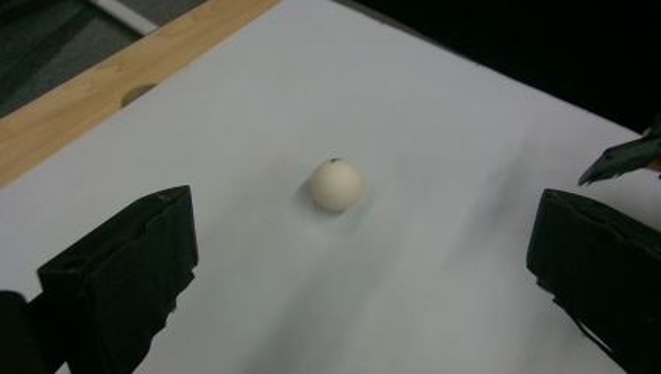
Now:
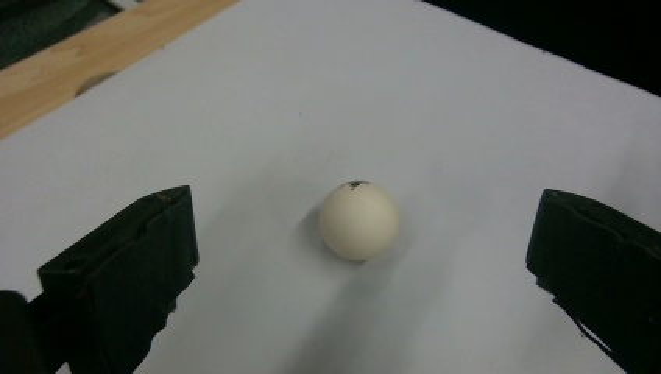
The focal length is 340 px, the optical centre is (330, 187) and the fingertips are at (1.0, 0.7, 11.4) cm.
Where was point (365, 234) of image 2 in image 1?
[341, 191]
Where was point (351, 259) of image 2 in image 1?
[333, 210]
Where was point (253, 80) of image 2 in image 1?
[258, 89]
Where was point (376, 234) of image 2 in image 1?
[348, 191]
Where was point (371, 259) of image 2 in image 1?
[347, 210]
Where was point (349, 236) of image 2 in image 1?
[331, 193]
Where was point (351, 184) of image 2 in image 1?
[331, 161]
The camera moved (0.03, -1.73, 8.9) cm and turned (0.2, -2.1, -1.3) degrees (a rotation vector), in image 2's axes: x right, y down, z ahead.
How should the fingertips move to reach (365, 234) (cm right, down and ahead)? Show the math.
Match in image 1: (341, 191)
Lens distortion: small
Without the rotation = (341, 191) rotated by (-0.2, 2.1, 1.3) degrees = (353, 193)
Disparity in y = 193 − 234 = -41 px
Pixels from centre = 193 − 187 = 6 px
Depth = (focal length × move down − pixels from centre × move ahead) ÷ disparity = (340 × (-1.73) − 6 × 8.9) ÷ (-41) = (-588.2 − 53.4) ÷ (-41) = -641.6 ÷ (-41) = 15.6 cm
Right of the camera = (x − centre x) × depth ÷ focal length = (365 − 330) × 15.6 ÷ 340 = 1.6 cm
Down from the camera = (y − centre y) × depth ÷ focal length = (234 − 187) × 15.6 ÷ 340 = 2.2 cm
From the fingertips = (right, down, depth) − fingertips = (1.6, 2.2, 15.6) − (1.0, 0.7, 11.4) = (0.6, 1.5, 4.2) cm
Between the fingers? no
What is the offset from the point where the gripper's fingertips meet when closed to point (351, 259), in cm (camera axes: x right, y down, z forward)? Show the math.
Match in image 1: (333, 210)
Lens distortion: small
Without the rotation = (333, 210) rotated by (-0.2, 2.1, 1.3) degrees = (345, 211)
Disparity in y = 211 − 259 = -48 px
Pixels from centre = 211 − 187 = 24 px
Depth = (focal length × move down − pixels from centre × move ahead) ÷ disparity = (340 × (-1.73) − 24 × 8.9) ÷ (-48) = (-588.2 − 213.6) ÷ (-48) = -801.8 ÷ (-48) = 16.7 cm
Right of the camera = (x − centre x) × depth ÷ focal length = (351 − 330) × 16.7 ÷ 340 = 1.0 cm
Down from the camera = (y − centre y) × depth ÷ focal length = (259 − 187) × 16.7 ÷ 340 = 3.5 cm
From the fingertips = (right, down, depth) − fingertips = (1.0, 3.5, 16.7) − (1.0, 0.7, 11.4) = (0.0, 2.8, 5.3) cm
Between the fingers? no
